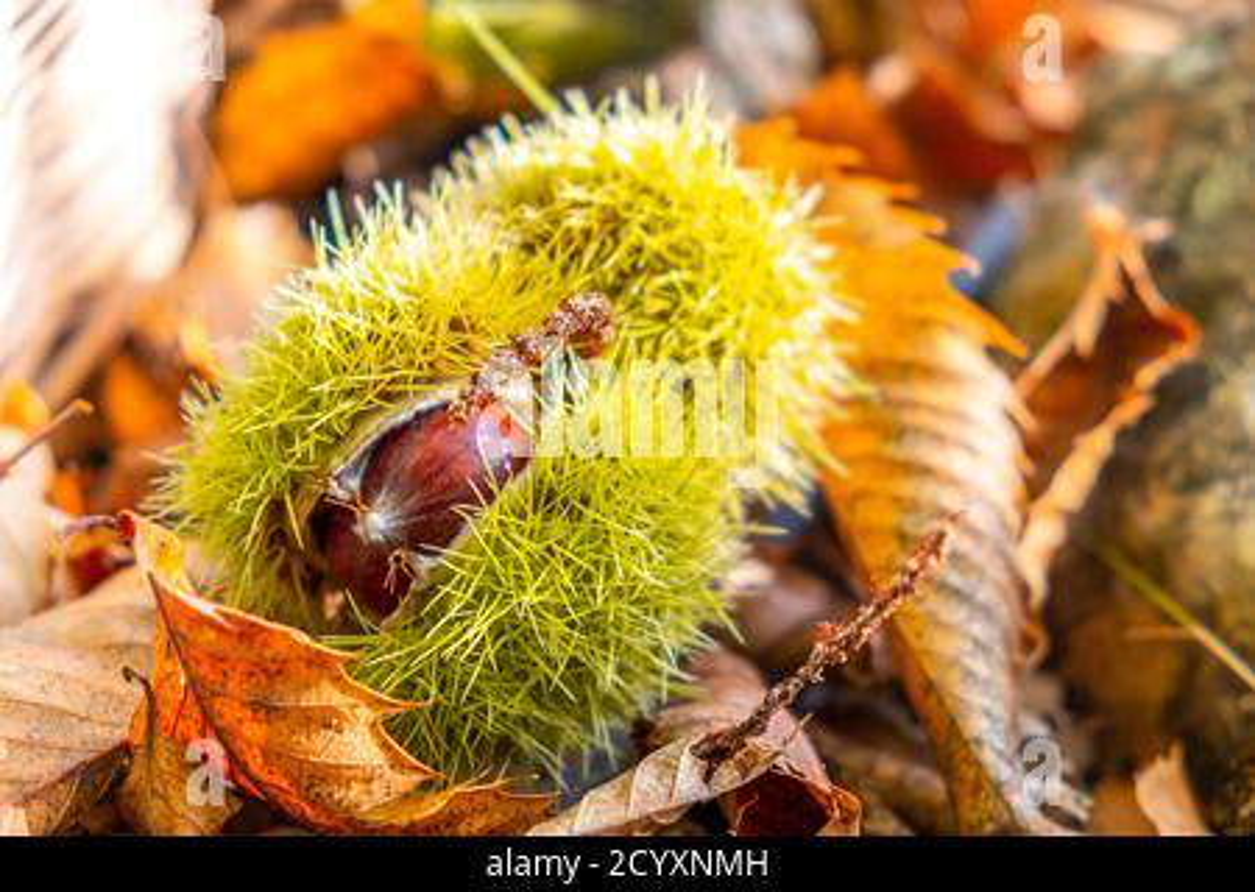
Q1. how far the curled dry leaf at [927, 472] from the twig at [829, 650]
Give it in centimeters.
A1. My estimate is 5.3 cm.

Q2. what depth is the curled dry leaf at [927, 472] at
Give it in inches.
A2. About 10.5 in from the camera.

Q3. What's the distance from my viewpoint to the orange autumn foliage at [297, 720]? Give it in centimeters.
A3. The orange autumn foliage at [297, 720] sits about 22.1 cm away.

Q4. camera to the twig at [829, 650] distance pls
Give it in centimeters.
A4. 22.0 cm or so.

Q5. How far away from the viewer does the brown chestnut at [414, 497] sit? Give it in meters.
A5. I'd say 0.232 m.

